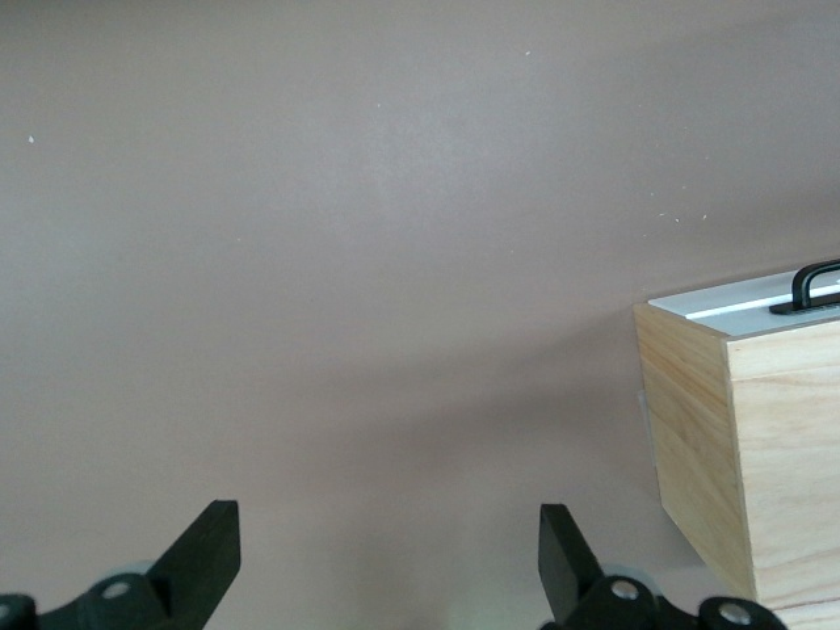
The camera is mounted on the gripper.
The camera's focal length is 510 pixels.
What's the approach-axis offset to the handle near (801, 288) from the fingertips?
Options: 14.1 centimeters | 52.3 centimeters | 100.6 centimeters | 27.2 centimeters
-> 27.2 centimeters
How big is the sideways gap from the hand to the handle near (801, 288), and which way?
Options: left by 33.1 centimeters | right by 33.1 centimeters
-> right by 33.1 centimeters
